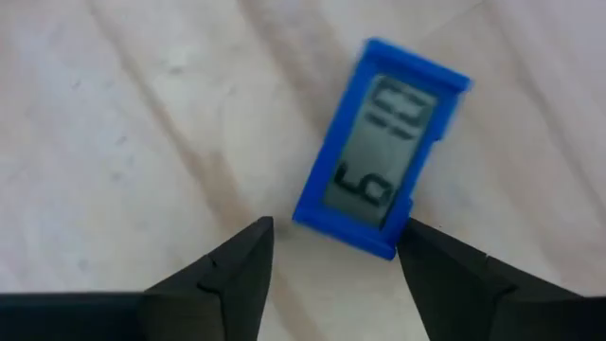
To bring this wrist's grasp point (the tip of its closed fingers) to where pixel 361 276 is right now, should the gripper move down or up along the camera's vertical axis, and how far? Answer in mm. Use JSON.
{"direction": "down", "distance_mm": 18}

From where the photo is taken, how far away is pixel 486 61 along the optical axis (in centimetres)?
10.2

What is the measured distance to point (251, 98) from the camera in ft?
0.354

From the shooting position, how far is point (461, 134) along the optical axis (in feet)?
0.343

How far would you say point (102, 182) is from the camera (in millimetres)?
114

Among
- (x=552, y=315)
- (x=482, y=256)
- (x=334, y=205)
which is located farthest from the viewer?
(x=334, y=205)

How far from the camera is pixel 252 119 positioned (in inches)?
4.27

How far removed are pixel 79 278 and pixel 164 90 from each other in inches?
3.13

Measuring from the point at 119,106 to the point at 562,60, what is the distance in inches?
6.08

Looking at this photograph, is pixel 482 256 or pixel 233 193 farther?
pixel 233 193

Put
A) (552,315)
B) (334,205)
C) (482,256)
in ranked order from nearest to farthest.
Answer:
(552,315)
(482,256)
(334,205)

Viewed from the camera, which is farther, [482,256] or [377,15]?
[377,15]

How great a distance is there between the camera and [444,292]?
2.96 inches

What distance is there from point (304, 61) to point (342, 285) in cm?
8.1

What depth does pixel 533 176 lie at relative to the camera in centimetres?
10.4

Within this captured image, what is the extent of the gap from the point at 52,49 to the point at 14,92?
0.072ft

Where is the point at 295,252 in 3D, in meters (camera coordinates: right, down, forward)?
(-0.003, 0.029, 0.111)

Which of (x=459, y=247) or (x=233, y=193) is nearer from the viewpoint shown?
(x=459, y=247)

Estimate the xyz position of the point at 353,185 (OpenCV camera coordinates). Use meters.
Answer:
(0.015, 0.004, 0.095)

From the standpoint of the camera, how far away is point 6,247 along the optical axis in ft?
0.386

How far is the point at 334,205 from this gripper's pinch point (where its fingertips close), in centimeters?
1.7

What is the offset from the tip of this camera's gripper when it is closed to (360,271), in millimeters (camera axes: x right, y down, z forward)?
(10, 16, 1)

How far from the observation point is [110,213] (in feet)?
0.375

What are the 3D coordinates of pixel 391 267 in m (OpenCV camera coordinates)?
(0.031, 0.034, 0.110)

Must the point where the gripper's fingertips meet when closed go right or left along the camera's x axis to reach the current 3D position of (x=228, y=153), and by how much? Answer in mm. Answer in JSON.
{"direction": "left", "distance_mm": 38}

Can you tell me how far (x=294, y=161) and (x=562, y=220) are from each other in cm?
9.5

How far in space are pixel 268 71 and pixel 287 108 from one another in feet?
0.047
